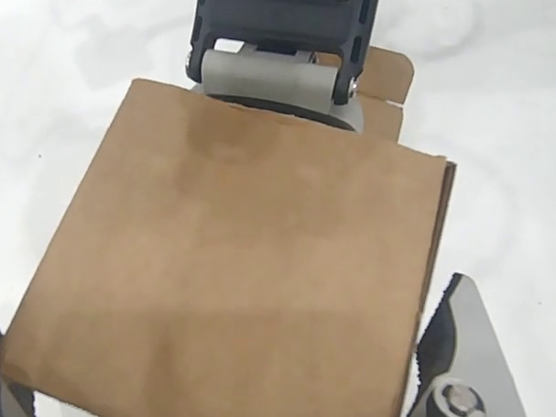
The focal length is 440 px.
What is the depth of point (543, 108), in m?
0.205
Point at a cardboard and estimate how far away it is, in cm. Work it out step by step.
Pixel: (225, 293)
Opposite edges: (85, 177), (422, 306)
Span in the image = sqrt((422 - 85)^2 + (306 - 177)^2) = 361 px
Physical span: about 8.4 cm
Depth = focal length * physical span / span in the image = 440 * 8.4 / 361 = 10.2 cm
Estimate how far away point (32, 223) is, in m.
0.192
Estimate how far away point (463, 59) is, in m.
0.218
